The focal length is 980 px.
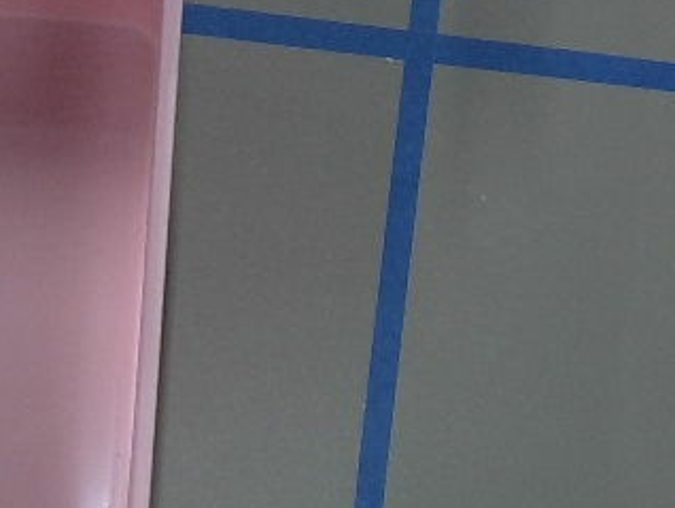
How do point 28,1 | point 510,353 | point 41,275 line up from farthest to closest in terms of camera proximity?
point 510,353
point 41,275
point 28,1

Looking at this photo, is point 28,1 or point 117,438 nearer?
point 28,1

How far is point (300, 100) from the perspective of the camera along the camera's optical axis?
33.1 cm

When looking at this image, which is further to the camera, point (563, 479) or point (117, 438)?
point (563, 479)

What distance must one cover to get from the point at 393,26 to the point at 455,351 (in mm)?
114

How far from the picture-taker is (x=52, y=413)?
1.064 feet

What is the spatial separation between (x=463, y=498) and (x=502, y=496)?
0.014 metres

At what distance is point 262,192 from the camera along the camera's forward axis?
33.1cm

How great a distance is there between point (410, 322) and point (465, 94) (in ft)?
0.264

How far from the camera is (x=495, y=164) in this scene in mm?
341

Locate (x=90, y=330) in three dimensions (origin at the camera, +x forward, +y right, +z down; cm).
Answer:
(32.5, -8.2, 2.5)

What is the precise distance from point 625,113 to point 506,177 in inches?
1.88

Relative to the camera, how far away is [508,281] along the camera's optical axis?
34.4cm

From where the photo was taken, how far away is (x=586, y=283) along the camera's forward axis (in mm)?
347

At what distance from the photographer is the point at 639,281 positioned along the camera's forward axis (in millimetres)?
350

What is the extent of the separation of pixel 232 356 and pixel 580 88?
0.152 m

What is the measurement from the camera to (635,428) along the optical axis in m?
0.352

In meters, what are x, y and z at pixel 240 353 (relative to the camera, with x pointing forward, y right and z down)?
(0.334, -0.033, 0.034)

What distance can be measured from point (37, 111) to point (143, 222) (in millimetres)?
50

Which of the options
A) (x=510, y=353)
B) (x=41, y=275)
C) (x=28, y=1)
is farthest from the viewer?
(x=510, y=353)

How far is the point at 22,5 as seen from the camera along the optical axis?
0.307 metres

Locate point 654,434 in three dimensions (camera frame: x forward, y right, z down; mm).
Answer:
(353, 112, 64)
